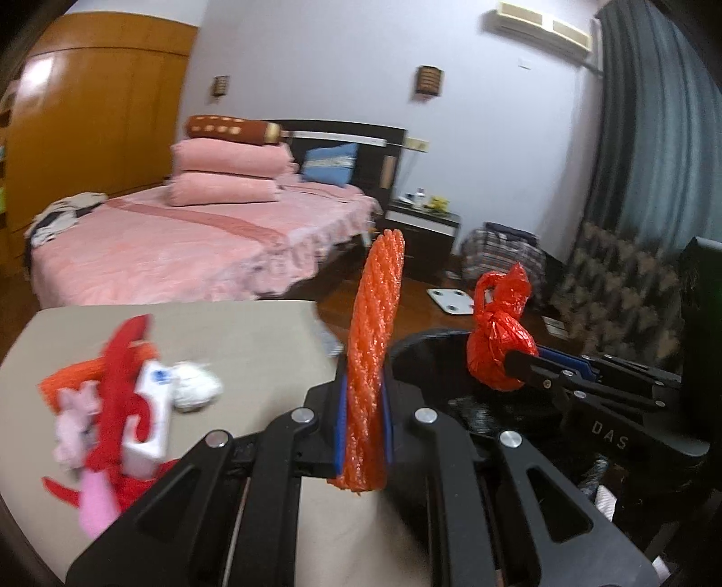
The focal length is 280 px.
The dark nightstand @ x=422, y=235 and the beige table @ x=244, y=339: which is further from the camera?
the dark nightstand
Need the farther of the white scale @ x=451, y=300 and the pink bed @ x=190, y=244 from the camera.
the white scale
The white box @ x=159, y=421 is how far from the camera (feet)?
0.5 ft
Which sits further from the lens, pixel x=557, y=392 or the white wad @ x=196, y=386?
the white wad @ x=196, y=386
